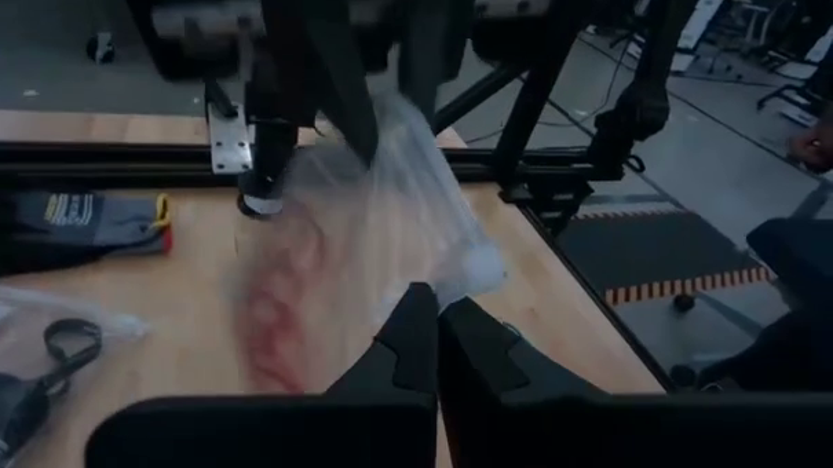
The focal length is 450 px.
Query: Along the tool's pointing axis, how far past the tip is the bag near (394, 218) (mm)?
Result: 35 mm.
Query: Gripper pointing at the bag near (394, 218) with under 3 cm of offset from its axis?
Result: yep
